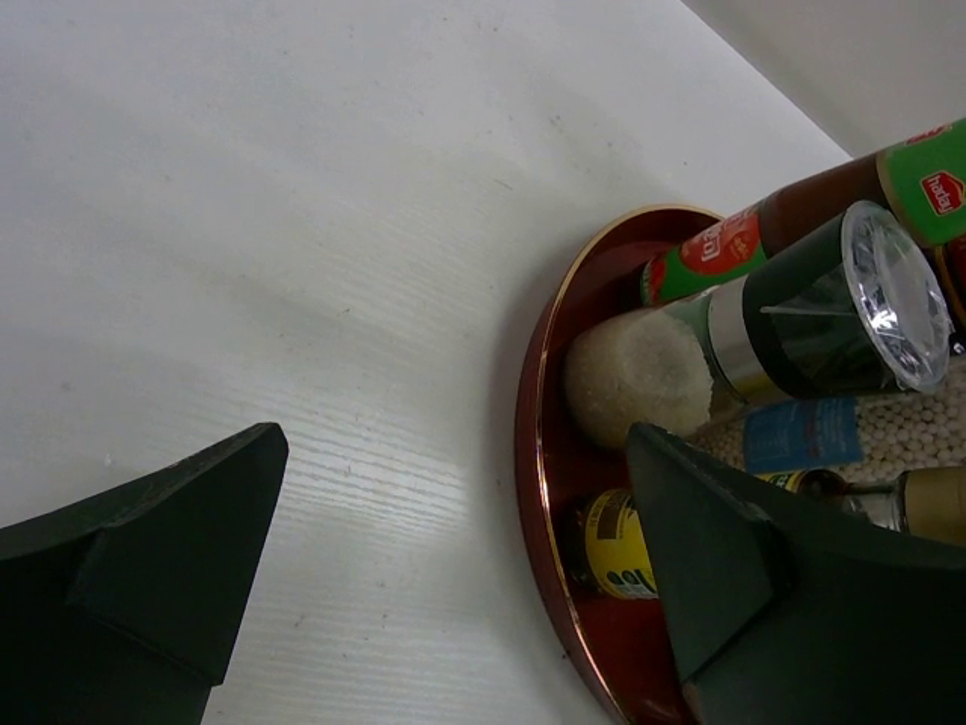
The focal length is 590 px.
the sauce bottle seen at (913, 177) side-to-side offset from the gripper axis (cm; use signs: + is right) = 16.0
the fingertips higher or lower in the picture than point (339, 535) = higher
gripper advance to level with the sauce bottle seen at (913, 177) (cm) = 10.0
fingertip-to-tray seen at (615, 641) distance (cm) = 15.5
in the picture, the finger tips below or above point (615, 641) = above
